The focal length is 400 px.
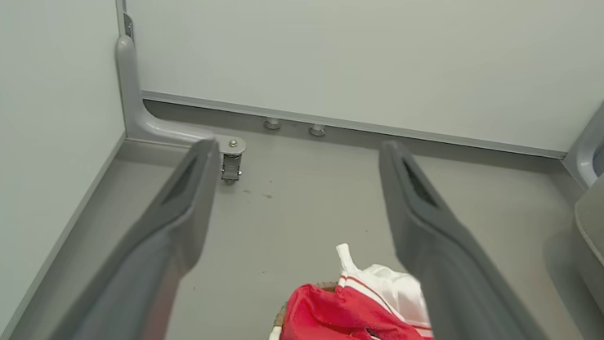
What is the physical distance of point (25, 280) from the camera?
0.44 metres

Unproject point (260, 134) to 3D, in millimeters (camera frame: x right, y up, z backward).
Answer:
(-93, 81, -877)

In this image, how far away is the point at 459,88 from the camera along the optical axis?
0.78 meters

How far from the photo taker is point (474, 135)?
2.822 feet

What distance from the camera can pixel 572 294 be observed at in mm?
703

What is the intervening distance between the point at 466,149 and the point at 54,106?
0.87m

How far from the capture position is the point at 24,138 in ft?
1.27

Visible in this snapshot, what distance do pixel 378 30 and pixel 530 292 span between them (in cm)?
51.7

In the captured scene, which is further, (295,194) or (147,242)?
(295,194)

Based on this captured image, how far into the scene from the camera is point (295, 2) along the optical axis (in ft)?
2.17

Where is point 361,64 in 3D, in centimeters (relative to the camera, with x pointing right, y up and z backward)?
(11.4, 20.3, -74.5)

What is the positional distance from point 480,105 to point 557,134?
20.2cm

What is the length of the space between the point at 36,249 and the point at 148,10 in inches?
17.01

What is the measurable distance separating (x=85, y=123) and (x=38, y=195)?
12.8 cm

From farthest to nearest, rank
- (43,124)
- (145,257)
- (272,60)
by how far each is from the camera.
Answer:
(272,60), (43,124), (145,257)

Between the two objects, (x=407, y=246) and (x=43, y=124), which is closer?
(x=407, y=246)

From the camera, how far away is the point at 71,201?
0.52 meters

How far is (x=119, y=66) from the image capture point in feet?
1.91

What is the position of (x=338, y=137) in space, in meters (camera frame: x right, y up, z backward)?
(0.085, 0.077, -0.920)

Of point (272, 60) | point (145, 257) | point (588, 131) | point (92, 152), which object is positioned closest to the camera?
point (145, 257)

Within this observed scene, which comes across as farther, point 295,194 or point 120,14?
point 295,194

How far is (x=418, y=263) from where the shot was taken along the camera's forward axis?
86 mm

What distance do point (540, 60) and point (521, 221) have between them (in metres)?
0.32
